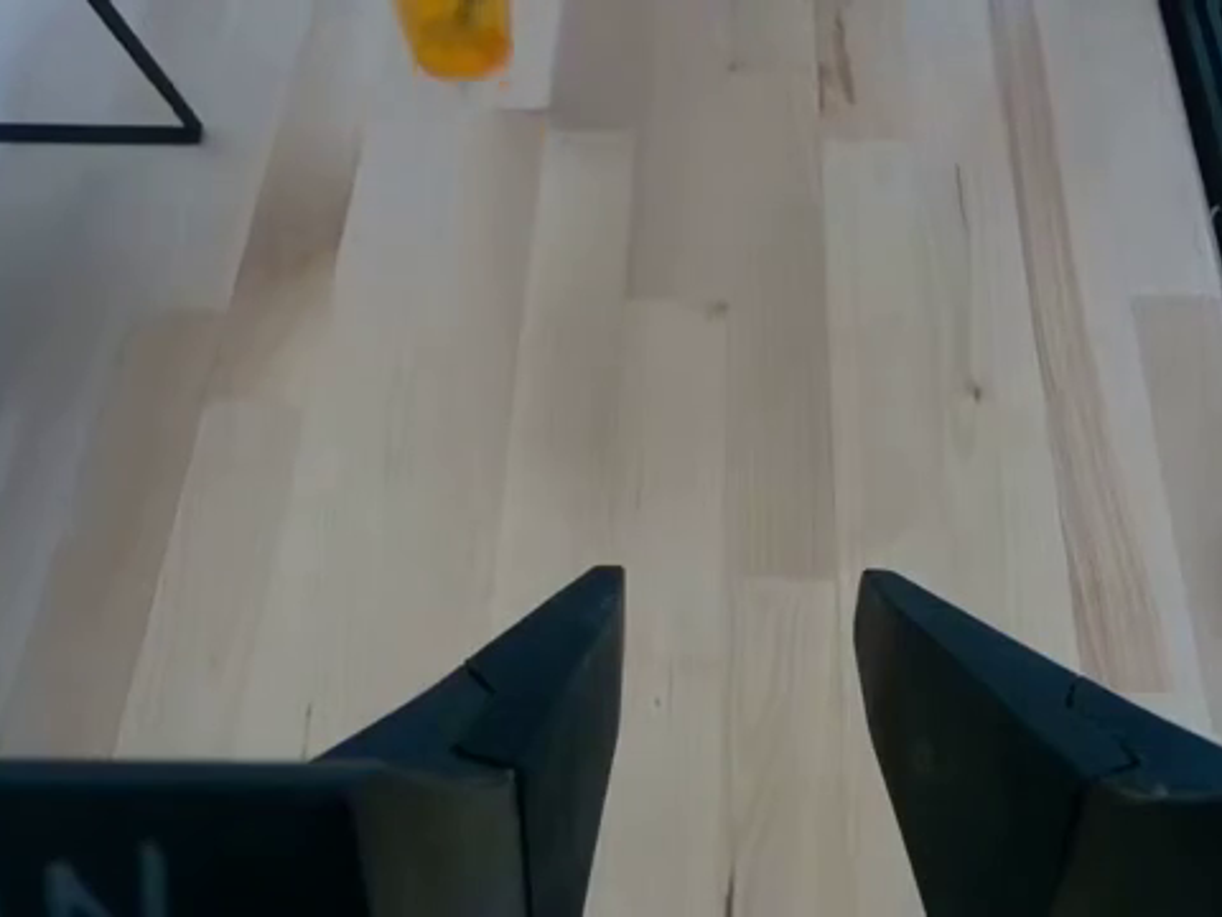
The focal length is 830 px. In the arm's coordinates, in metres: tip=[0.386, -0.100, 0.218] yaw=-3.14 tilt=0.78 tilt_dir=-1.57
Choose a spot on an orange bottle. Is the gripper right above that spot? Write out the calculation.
Orange bottle: at (462, 47)
Going straight down, the gripper lands at: (699, 761)
Error right in the picture ≈ -0.082 m
Error up in the picture ≈ 0.221 m
Picture right, in the arm's axes = (cos(yaw), sin(yaw)) = (cos(-3.14), sin(-3.14)) = (-1.000, -0.002)
Picture up, in the arm's axes = (-sin(yaw), cos(yaw)) = (0.002, -1.000)
Move = error right × picture right + error up × picture up = -0.082 × (-1.000, -0.002) + 0.221 × (0.002, -1.000) = (0.082, -0.221) m
New position = tip + move = (0.386, -0.100) + (0.082, -0.221) = (0.468, -0.321) m
Length of the move = √(0.082² + (-0.221)²) = 0.236 m
Lined up (within 0.02 m)? 0.236 ≥ 0.02, so no
